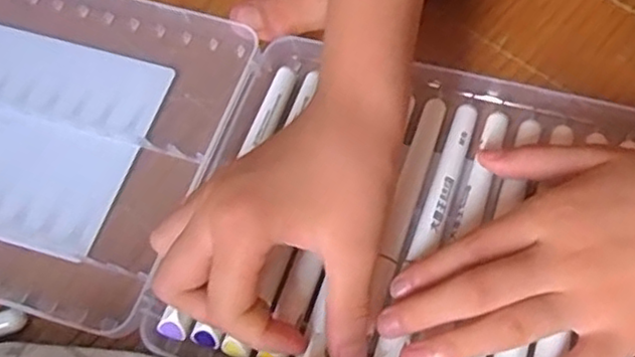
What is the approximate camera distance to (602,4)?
31.9 cm

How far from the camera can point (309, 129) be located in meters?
0.236

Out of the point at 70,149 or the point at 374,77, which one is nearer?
the point at 374,77

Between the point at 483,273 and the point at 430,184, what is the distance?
67mm

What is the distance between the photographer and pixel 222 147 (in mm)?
304

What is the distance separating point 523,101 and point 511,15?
0.056 m

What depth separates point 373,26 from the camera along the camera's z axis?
23.6cm

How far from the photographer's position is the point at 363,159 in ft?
0.753

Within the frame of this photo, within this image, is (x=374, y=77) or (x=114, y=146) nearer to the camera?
(x=374, y=77)

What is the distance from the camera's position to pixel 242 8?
33.7cm

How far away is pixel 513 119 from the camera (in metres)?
0.293

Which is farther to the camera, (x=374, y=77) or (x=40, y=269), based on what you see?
(x=40, y=269)

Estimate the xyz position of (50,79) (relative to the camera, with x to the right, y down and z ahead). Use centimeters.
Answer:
(-13.0, -4.9, 34.5)

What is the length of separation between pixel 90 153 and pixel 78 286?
0.063 metres

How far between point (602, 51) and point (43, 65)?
0.915 ft

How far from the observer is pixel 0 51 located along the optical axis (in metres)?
0.357

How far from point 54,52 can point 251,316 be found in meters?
0.195

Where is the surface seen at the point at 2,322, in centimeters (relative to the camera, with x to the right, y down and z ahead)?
(-13.0, 6.0, 29.4)

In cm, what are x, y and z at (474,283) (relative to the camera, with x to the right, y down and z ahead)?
(5.6, 3.6, 22.3)

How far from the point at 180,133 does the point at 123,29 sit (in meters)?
0.069

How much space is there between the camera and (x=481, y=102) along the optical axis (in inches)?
11.82
